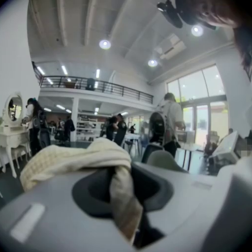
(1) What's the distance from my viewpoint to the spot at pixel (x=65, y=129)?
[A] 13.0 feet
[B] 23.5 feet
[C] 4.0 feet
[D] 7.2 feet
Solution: D
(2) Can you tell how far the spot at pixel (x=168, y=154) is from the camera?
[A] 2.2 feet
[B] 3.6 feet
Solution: A
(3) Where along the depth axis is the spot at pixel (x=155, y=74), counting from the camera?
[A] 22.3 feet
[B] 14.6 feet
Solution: B
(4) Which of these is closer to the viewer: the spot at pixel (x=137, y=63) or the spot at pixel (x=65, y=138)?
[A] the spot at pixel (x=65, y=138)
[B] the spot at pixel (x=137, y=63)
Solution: A
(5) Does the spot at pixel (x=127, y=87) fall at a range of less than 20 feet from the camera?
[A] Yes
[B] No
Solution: A
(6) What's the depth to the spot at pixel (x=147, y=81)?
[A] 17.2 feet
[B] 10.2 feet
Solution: A
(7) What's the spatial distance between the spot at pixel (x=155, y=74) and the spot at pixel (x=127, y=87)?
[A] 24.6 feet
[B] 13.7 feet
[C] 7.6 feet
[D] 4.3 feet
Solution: C
